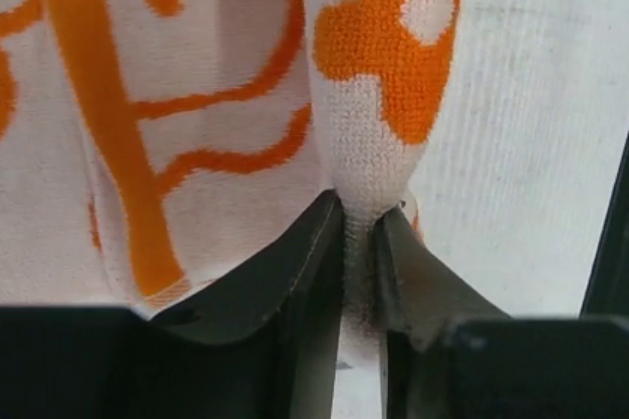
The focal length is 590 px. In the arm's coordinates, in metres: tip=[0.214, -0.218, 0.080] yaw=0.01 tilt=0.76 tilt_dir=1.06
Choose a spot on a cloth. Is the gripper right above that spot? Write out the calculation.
Cloth: at (140, 86)
Where the gripper would land: (290, 150)
Offset right in the picture ≈ -0.046 m
Offset up in the picture ≈ 0.024 m
Picture right, in the arm's axes = (cos(yaw), sin(yaw)) = (cos(0.01), sin(0.01)) = (1.000, 0.010)
Picture up, in the arm's axes = (-sin(yaw), cos(yaw)) = (-0.010, 1.000)
Move = offset right × picture right + offset up × picture up = -0.046 × (1.000, 0.010) + 0.024 × (-0.010, 1.000) = (-0.046, 0.024) m
New position = tip + move = (0.214, -0.218) + (-0.046, 0.024) = (0.168, -0.194) m
Distance to move = √((-0.046)² + 0.024²) = 0.052 m
Lined up (within 0.02 m)? 0.052 ≥ 0.02, so no
